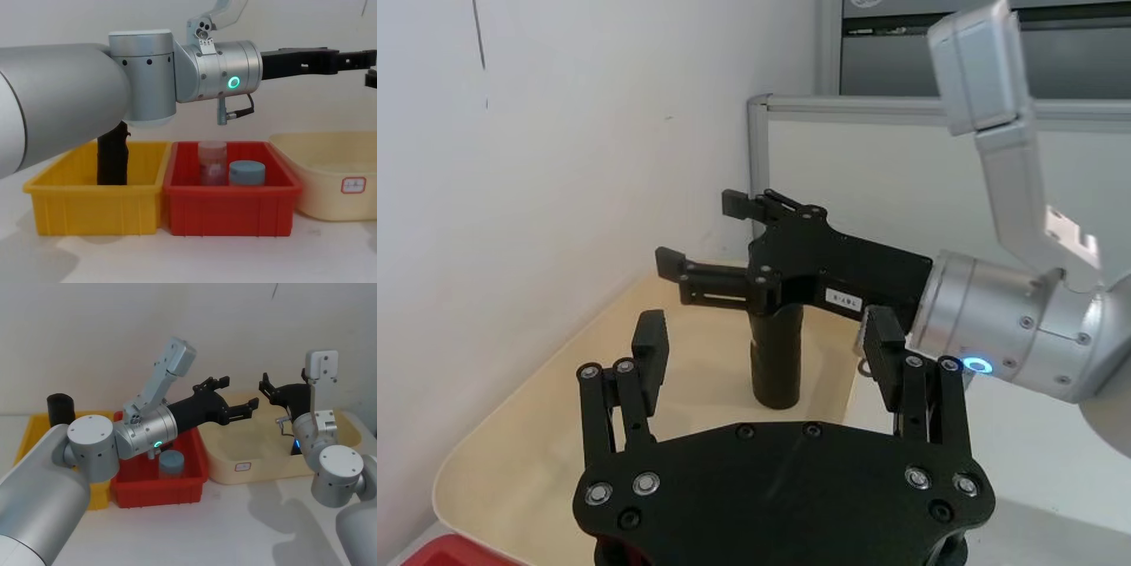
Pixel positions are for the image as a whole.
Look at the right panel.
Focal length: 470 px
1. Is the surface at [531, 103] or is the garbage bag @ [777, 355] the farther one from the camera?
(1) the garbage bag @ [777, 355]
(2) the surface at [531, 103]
(1)
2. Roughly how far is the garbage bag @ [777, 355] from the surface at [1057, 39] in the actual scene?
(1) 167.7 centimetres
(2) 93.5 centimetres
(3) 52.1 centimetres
(2)
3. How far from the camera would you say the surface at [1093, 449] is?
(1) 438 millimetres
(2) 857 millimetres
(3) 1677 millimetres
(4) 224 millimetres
(1)
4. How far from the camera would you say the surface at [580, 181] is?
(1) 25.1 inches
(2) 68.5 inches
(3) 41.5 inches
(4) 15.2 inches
(4)
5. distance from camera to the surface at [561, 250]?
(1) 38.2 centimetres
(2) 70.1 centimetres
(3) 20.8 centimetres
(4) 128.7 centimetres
(1)
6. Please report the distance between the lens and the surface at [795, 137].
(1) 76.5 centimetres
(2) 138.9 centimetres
(1)
